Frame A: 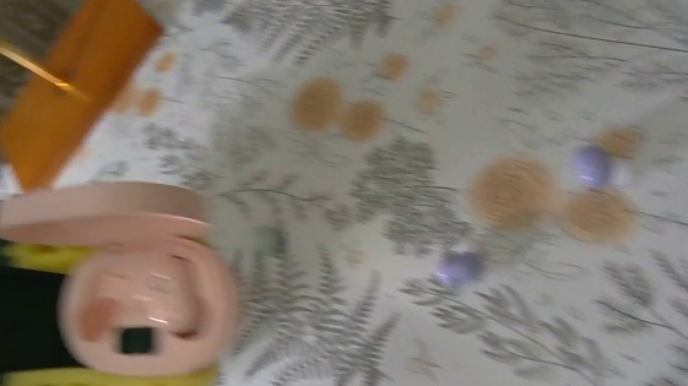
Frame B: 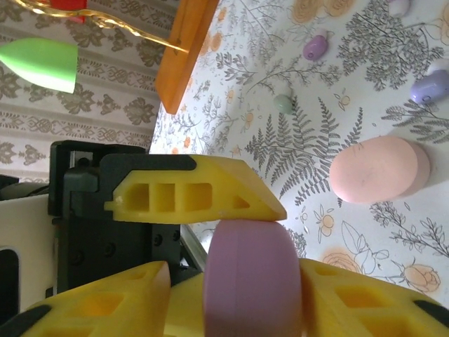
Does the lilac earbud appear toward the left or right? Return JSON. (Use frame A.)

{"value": "right"}

